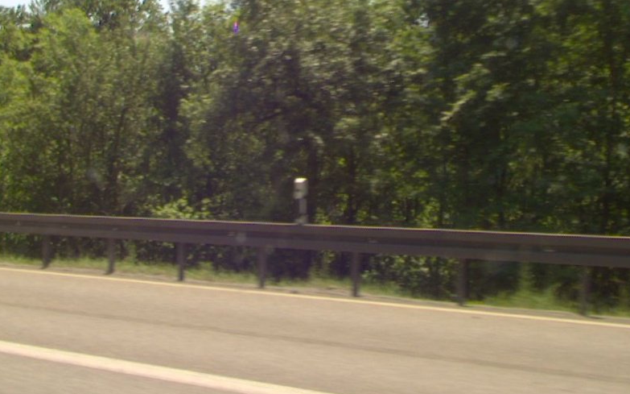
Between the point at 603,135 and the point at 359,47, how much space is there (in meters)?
7.19

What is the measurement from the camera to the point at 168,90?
21688 millimetres

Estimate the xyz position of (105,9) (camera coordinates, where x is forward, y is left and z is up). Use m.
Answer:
(47.21, 12.96, 11.14)

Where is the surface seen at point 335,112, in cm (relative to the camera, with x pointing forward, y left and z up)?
(1698, -38, 173)

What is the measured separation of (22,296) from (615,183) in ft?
44.9

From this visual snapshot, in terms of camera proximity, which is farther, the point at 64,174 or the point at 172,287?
the point at 64,174

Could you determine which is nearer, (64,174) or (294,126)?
(294,126)

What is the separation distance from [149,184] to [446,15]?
30.5 ft

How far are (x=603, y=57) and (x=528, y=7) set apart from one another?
6.70 metres

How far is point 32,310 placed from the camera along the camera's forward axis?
8.15m

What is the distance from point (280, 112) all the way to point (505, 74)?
575cm

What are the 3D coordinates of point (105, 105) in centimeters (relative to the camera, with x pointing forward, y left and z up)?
(2287, 627, 260)

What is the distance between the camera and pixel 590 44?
58.4 ft

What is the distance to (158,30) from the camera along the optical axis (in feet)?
74.6

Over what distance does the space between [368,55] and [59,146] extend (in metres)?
10.3

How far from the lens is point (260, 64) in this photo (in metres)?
15.5

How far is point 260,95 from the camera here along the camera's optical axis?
16.9 m

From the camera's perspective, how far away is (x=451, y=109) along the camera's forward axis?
594 inches

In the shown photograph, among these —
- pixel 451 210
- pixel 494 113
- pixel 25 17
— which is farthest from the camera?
pixel 25 17

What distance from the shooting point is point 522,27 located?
15839 millimetres

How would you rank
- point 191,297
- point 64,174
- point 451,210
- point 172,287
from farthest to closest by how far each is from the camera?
point 64,174
point 451,210
point 172,287
point 191,297

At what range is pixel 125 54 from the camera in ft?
67.9

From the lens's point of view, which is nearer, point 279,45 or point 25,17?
point 279,45
